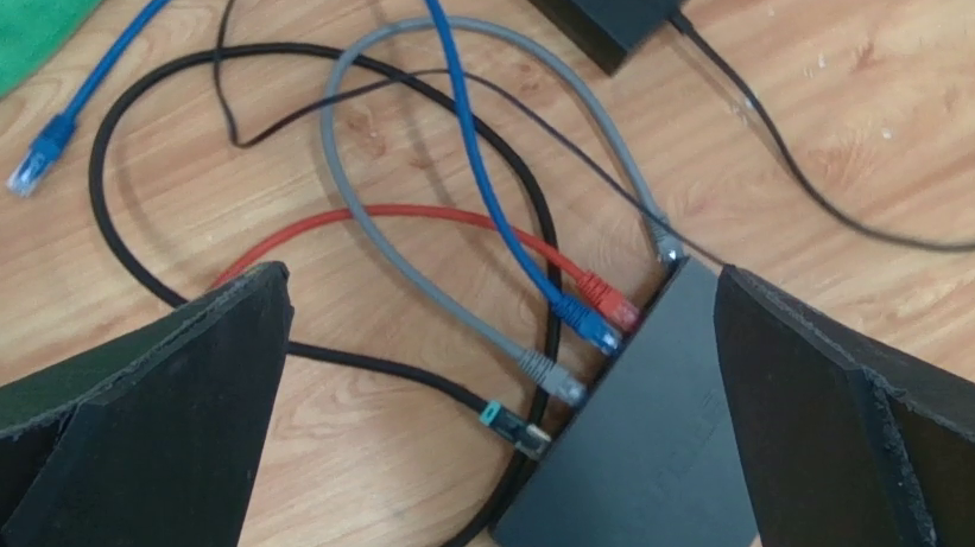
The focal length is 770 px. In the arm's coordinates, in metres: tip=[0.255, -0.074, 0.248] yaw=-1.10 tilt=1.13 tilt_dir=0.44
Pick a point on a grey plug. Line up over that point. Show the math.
Grey plug: at (555, 381)
Spot straight below the gripper: (468, 350)
Error right in the image: about 0.040 m
Error up in the image: about -0.015 m
Image right, in the arm's axes = (cos(yaw), sin(yaw)) = (cos(-1.10), sin(-1.10)) = (0.454, -0.891)
Image up, in the arm's axes = (-sin(yaw), cos(yaw)) = (0.891, 0.454)
Move = error right * image right + error up * image up = 0.040 * (0.454, -0.891) + (-0.015) * (0.891, 0.454) = (0.005, -0.042) m
Goal = tip + move = (0.255, -0.074) + (0.005, -0.042) = (0.260, -0.116) m
Distance to move = sqrt(0.005^2 + (-0.042)^2) = 0.042 m
Already lined up (within 0.02 m)? 0.042 >= 0.02, so no
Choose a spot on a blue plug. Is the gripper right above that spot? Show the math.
Blue plug: at (588, 325)
Spot straight below the gripper: (468, 350)
Error right in the image: about 0.055 m
Error up in the image: about 0.010 m
Image right, in the arm's axes = (cos(yaw), sin(yaw)) = (cos(-1.10), sin(-1.10)) = (0.454, -0.891)
Image up, in the arm's axes = (-sin(yaw), cos(yaw)) = (0.891, 0.454)
Move = error right * image right + error up * image up = 0.055 * (0.454, -0.891) + 0.010 * (0.891, 0.454) = (0.034, -0.044) m
Goal = tip + move = (0.255, -0.074) + (0.034, -0.044) = (0.289, -0.118) m
Distance to move = sqrt(0.034^2 + (-0.044)^2) = 0.056 m
Lined up (within 0.02 m)? 0.056 >= 0.02, so no
